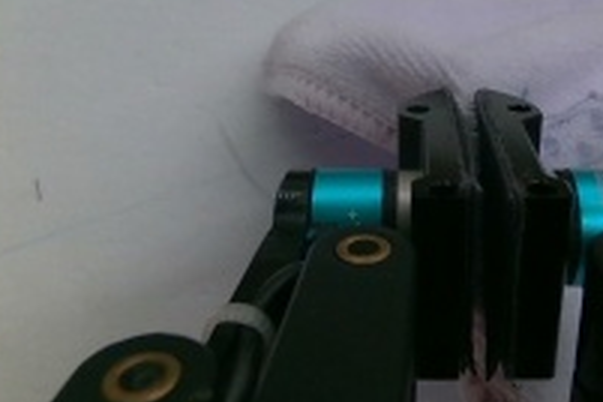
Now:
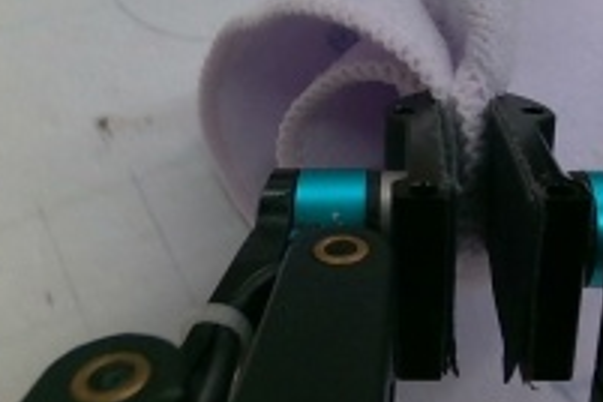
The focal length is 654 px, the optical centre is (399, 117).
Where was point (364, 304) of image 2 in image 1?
on the gripper
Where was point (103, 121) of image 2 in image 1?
hidden
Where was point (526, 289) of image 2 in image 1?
on the gripper
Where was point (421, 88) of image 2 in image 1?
moved
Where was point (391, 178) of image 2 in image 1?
on the gripper
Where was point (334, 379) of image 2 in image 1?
on the gripper
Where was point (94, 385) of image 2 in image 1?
on the gripper
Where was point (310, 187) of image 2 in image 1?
on the gripper
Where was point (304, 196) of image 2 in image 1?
on the gripper
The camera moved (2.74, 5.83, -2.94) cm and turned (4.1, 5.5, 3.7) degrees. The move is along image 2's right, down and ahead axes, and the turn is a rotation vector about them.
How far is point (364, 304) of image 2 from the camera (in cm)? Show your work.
Same point in image 1: it moves with the camera, so can't triangulate
Estimated depth ≈ 6.2 cm
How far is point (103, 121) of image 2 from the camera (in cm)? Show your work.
Same point in image 1: hidden, so can't triangulate
Estimated depth ≈ 15.5 cm
